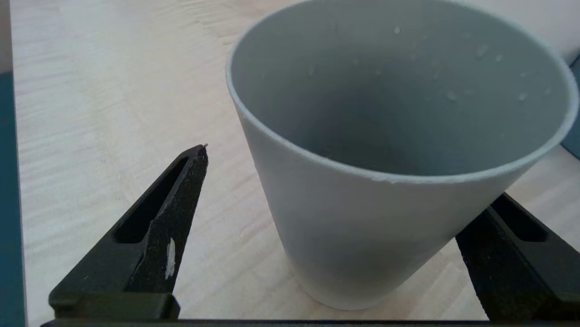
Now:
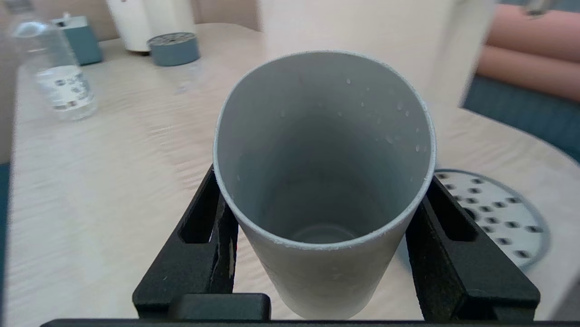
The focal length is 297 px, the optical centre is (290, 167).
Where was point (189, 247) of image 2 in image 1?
on the gripper
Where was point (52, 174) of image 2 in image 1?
[63, 45]
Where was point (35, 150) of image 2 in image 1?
[38, 20]
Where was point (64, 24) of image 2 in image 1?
out of view
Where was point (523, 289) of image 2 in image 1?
on the gripper
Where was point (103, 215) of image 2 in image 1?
[135, 90]
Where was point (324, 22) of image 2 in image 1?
out of view
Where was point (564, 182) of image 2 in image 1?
out of view
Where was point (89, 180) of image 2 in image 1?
[111, 52]
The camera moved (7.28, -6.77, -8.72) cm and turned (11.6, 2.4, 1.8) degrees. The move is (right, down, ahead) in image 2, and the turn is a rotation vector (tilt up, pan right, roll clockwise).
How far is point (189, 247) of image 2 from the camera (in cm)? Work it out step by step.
In image 1: it moves with the camera, so can't triangulate
Depth by eye: about 8.0 cm
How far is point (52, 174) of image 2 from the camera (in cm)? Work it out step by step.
In image 1: (63, 45)
Lens distortion: small
Without the rotation = (63, 45) rotated by (-11.6, -2.4, -1.8) degrees = (54, 115)
Shift in y = 115 - 174 = -59 px
Pixels from centre = 115 - 167 = -52 px
Depth = (focal length * move down - pixels from centre * move ahead) / shift = (297 * (-6.77) - (-52) * (-8.72)) / (-59) = (-2010.69 - 453.44) / (-59) = -2464.13 / (-59) = 41.8 cm
